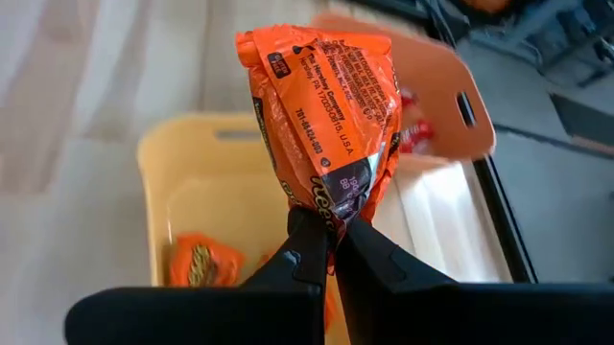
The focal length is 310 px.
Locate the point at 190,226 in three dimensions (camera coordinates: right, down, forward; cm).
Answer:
(-8.9, 4.3, 24.3)

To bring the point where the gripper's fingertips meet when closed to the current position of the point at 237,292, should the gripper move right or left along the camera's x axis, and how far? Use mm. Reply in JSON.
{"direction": "left", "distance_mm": 18}

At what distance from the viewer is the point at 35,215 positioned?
0.211m

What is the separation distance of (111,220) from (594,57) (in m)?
4.006

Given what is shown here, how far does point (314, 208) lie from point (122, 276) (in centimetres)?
18.9

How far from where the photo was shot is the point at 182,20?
1.100 feet

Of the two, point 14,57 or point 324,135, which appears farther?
point 14,57

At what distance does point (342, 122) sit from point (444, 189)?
328 mm

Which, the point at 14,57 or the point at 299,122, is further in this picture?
the point at 14,57

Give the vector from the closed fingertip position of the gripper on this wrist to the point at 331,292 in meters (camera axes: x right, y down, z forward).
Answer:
(0.011, 0.079, 0.141)

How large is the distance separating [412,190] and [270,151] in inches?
11.40

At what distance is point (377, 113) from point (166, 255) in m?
0.192

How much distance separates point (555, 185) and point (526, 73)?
1.064 m

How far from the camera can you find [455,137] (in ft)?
1.173

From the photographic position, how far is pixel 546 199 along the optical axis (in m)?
1.906

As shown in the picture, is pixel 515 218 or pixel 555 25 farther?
pixel 555 25

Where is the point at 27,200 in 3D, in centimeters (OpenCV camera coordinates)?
(-19.1, 2.0, 21.3)

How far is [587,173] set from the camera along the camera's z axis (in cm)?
223.0

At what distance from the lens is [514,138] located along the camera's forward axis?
2.066 meters

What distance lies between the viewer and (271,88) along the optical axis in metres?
0.092

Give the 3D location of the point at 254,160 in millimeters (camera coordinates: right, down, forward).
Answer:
(-42, -9, 260)

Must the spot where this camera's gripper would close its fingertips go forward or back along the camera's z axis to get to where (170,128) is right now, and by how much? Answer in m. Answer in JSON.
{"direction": "forward", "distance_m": 0.083}

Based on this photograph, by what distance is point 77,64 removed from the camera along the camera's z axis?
0.884ft

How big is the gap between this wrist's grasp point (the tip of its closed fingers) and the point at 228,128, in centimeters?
13.5

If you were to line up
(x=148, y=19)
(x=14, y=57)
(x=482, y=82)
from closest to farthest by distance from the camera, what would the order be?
1. (x=14, y=57)
2. (x=148, y=19)
3. (x=482, y=82)

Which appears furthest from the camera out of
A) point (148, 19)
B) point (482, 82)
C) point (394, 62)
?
point (482, 82)

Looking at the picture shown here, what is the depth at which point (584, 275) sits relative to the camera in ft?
5.674
